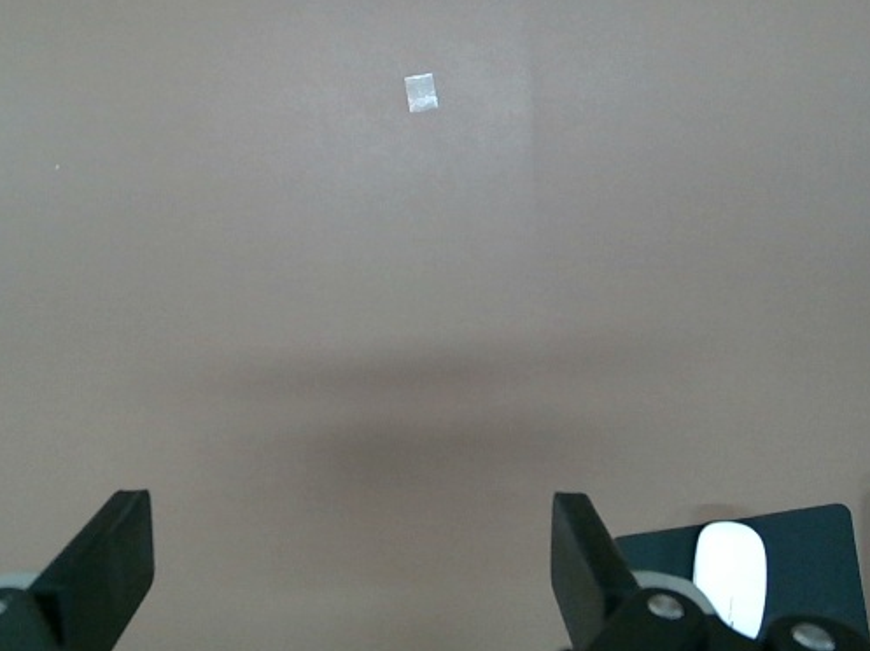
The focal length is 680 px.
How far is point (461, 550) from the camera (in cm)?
59.5
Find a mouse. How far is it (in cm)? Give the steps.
Position in the image: (729, 569)
Opposite edges: (694, 576), (766, 580)
Size in pixels = √((766 - 694)² + (580 - 576)²) = 72 px
Real size ≈ 6.0 cm
Distance from the camera = focal length · real size / size in pixels = 680 · 6.0 / 72 = 56.7 cm
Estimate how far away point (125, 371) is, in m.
0.602
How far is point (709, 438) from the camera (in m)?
0.576
